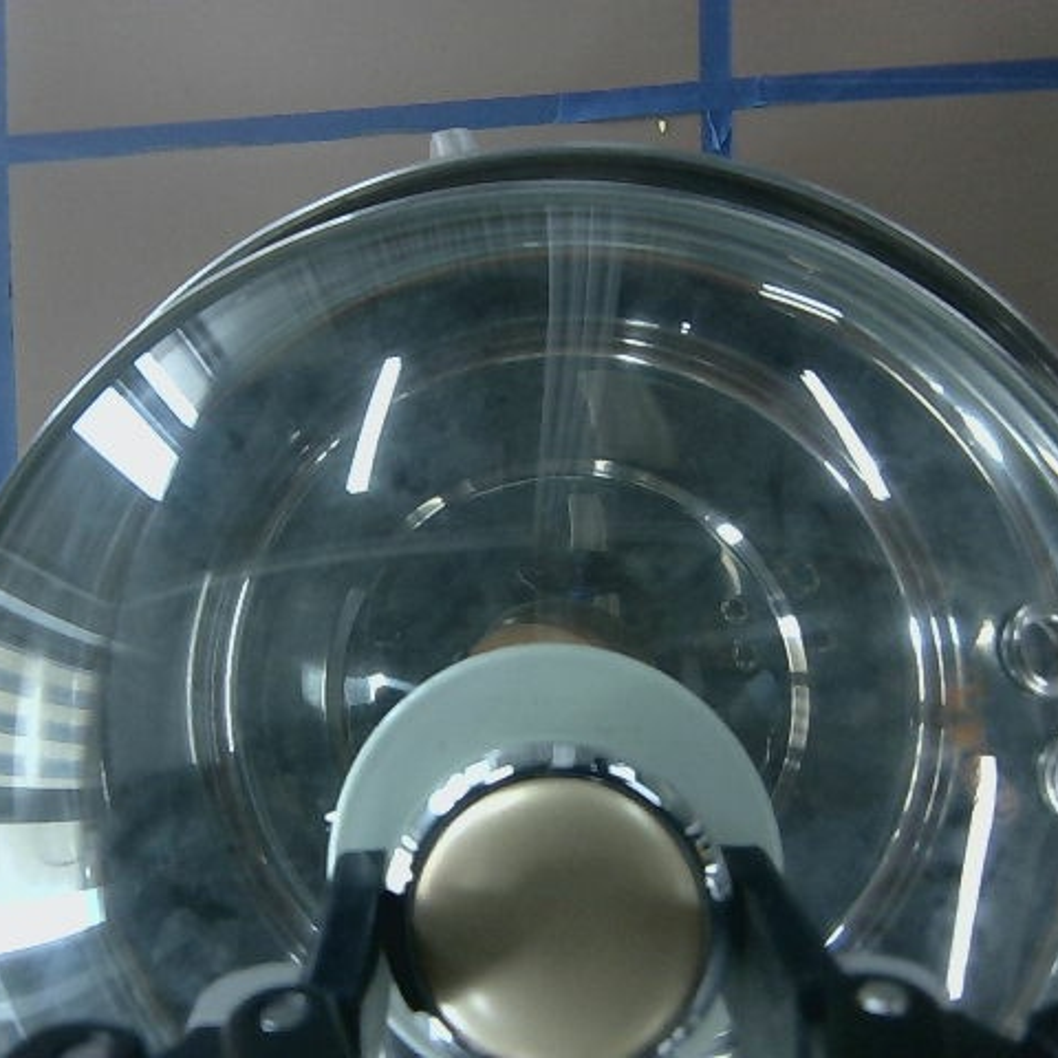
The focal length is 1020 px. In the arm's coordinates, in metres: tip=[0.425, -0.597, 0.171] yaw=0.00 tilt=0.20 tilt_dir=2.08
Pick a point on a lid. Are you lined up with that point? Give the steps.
Lid: pixel (660, 408)
Spot straight below the gripper: (549, 904)
Gap right in the image: about 0.027 m
Gap up in the image: about 0.093 m
Image right, in the arm's axes = (cos(yaw), sin(yaw)) = (cos(0.00), sin(0.00)) = (1.000, 0.000)
Image up, in the arm's axes = (-sin(yaw), cos(yaw)) = (0.000, 1.000)
Move = gap right * image right + gap up * image up = 0.027 * (1.000, 0.000) + 0.093 * (0.000, 1.000) = (0.027, 0.093) m
New position = tip + move = (0.425, -0.597) + (0.027, 0.093) = (0.452, -0.504) m
Distance to move = sqrt(0.027^2 + 0.093^2) = 0.097 m
Lined up (within 0.02 m)? 0.097 >= 0.02, so no
